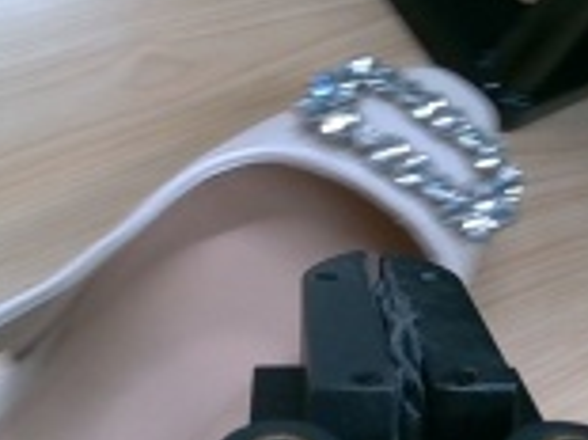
Of the point at <108, 17> and the point at <24, 385>, which sits deeper in the scene? Reply in plain English. Answer: The more distant is the point at <108, 17>.
From the beige sandal near <115, 350>, how far is the point at <24, 385>? Reply in plain English. Answer: 2.2 centimetres
Estimate depth: the beige sandal near <115, 350>. Reply in plain English. Answer: The camera is 19.0 centimetres from the beige sandal near <115, 350>.
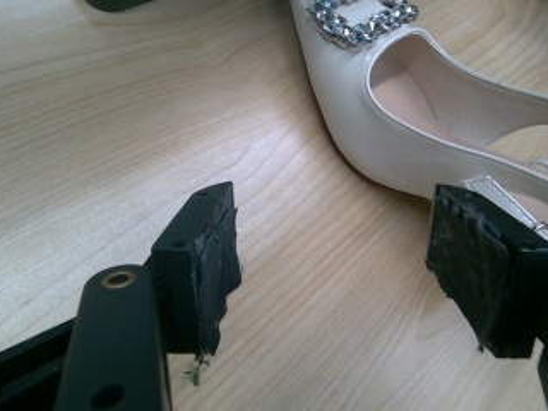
Of the point at <470, 288> and the point at <536, 101>, which sits deeper in the scene? Reply in plain English. Answer: The more distant is the point at <536, 101>.
From the point at <528, 307>, how far is the shoe near <447, 120>? Reply in plain English. Answer: 16.7 centimetres
Estimate depth: the shoe near <447, 120>. Reply in plain English. Answer: The camera is 21.3 centimetres from the shoe near <447, 120>.
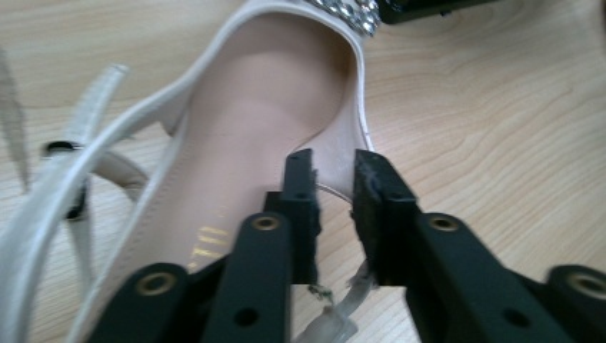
Of the point at <399, 42> and the point at <339, 260>, which sits deeper in the scene? Reply in plain English. Answer: The more distant is the point at <399, 42>.
From the point at <469, 197>, how far is the point at <40, 299>? Reply in plain English. Answer: 22.8 centimetres
Estimate depth: the point at <469, 197>. Reply in plain English. Answer: The camera is 20.4 centimetres from the point at <469, 197>.
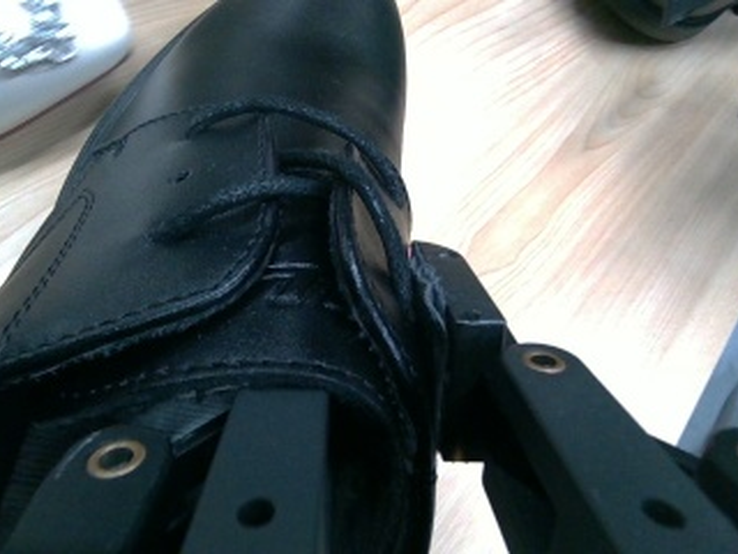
Of the shoe near <227, 231> and the point at <716, 319>, which sits deeper in the scene? Reply in plain English. Answer: The more distant is the point at <716, 319>.
From the point at <716, 319>, how far is the shoe near <227, 231>? Reply in plain English. Answer: 30.3 centimetres
Estimate depth: the point at <676, 278>. Reply in plain English. Answer: The camera is 28.6 centimetres from the point at <676, 278>.
